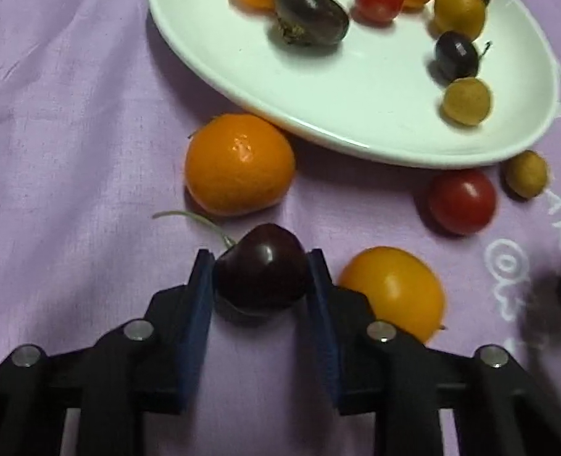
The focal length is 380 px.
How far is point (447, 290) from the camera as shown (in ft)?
0.49

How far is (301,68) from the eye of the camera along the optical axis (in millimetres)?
176

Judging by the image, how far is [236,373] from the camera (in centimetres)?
12.5

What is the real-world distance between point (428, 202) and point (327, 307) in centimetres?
8.3

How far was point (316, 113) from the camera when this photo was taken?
16.4cm

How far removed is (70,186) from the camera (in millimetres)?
140

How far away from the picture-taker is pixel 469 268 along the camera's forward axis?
15.4 cm

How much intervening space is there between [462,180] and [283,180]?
7.4 centimetres

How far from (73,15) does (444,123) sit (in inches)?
8.71

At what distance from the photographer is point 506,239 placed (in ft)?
0.53

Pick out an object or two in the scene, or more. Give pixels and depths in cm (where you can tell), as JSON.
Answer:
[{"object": "oval orange fruit", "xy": [393, 293], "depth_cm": 11.6}, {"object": "white oval plate", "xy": [232, 67]}, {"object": "longan", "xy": [526, 173], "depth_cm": 15.9}, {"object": "mandarin", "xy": [239, 166], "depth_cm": 12.2}, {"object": "dark red cherry", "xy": [261, 274], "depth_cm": 10.8}, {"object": "red tomato", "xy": [461, 201], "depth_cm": 13.9}]

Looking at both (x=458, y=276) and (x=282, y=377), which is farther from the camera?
(x=458, y=276)

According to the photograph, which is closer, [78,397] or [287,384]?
[78,397]

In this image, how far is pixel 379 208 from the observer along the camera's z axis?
15.9cm

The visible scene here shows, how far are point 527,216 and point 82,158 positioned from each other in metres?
0.22

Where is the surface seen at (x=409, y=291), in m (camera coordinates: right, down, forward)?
(0.041, 0.022, 0.117)

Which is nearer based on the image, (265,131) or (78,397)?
(78,397)

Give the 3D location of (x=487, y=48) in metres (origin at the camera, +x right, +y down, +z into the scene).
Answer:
(0.143, -0.114, 0.207)
